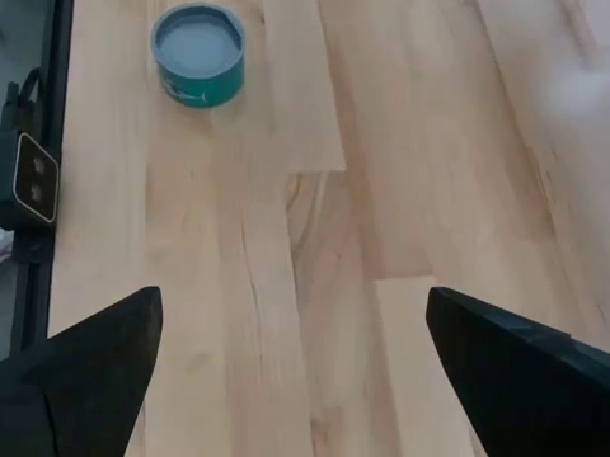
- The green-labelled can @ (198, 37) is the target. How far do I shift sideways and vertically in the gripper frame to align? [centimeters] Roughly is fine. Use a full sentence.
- The in-plane displacement from the gripper axis to the green-labelled can @ (198, 37) amounts to 5 cm left and 8 cm up.
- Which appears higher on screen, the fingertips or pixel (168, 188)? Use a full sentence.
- Pixel (168, 188) is higher in the camera image.
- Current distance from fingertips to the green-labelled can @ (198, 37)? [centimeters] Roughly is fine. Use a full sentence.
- Measured at the fingertips, my distance to the green-labelled can @ (198, 37) is 24 cm.
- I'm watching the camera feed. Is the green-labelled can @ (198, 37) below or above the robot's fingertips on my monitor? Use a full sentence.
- In the image, the green-labelled can @ (198, 37) is above the robot's fingertips.
